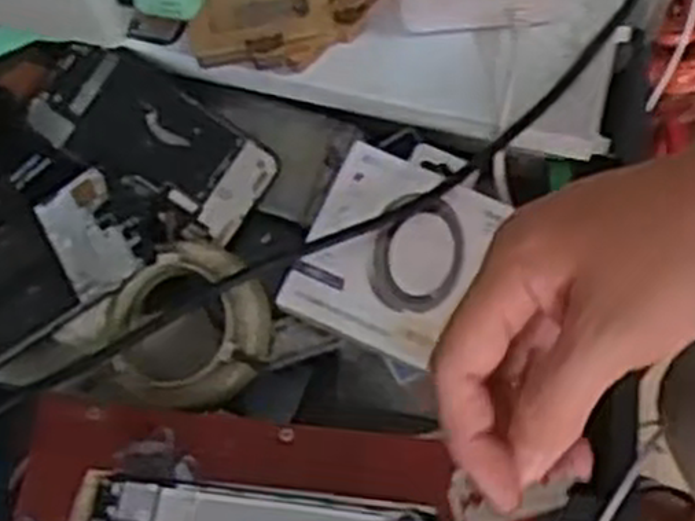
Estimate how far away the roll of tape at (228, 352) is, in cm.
60.2
